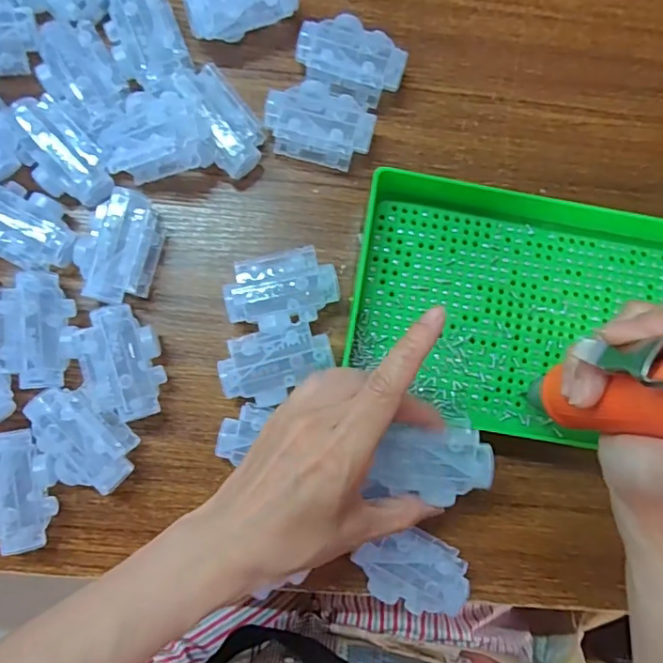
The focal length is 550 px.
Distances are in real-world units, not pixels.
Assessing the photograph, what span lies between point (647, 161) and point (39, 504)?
0.46 meters

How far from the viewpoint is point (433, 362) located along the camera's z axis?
35.3cm

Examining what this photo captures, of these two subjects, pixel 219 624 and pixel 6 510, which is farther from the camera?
pixel 219 624

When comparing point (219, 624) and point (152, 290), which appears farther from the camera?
point (219, 624)

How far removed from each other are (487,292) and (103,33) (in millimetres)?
294

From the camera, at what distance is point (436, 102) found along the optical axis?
1.259 ft

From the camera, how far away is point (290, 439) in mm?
268

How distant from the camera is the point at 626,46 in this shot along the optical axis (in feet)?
1.32

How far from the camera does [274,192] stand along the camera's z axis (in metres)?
0.37

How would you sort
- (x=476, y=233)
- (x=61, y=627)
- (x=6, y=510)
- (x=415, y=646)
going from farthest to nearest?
(x=415, y=646), (x=476, y=233), (x=6, y=510), (x=61, y=627)

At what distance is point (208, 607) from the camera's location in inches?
9.87

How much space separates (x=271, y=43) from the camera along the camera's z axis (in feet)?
1.24

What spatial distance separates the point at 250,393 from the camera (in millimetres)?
336

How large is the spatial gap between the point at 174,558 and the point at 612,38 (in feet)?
1.45

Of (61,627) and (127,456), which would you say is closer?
(61,627)

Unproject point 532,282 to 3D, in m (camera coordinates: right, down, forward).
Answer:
(0.131, -0.032, 0.364)

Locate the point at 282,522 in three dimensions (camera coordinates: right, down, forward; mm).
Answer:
(-23, 91, 256)

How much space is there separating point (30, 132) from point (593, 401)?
1.116 ft

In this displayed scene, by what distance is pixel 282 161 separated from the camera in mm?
371

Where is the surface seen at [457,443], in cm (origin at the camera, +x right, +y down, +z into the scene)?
(6.8, 6.0, 29.5)

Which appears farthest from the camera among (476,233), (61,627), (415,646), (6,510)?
(415,646)

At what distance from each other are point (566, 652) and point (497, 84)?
0.49 metres

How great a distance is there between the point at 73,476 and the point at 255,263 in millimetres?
169
